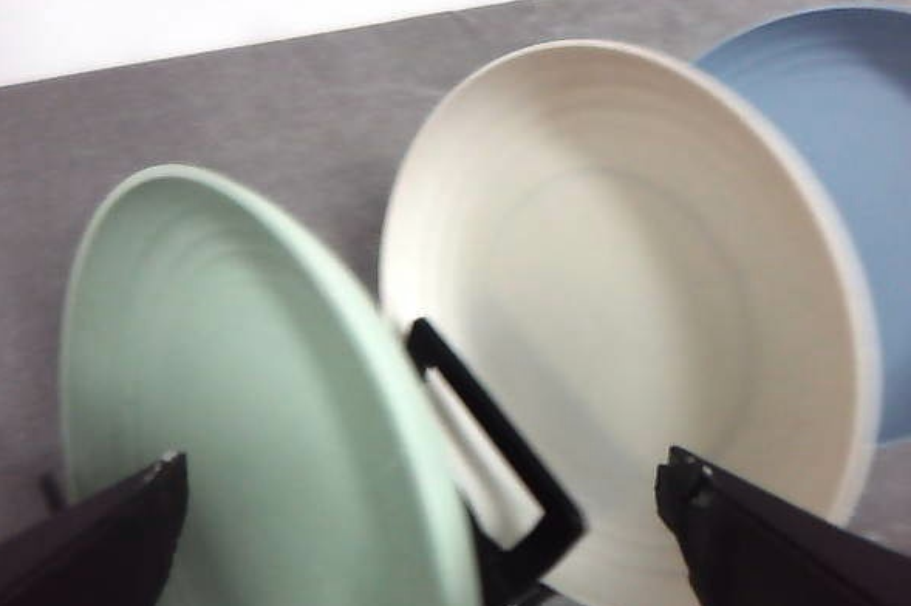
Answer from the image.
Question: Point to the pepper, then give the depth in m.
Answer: I can't find the pepper in this picture.

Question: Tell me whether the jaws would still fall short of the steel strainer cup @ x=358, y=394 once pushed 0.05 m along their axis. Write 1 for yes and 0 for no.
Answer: I don't see a steel strainer cup.

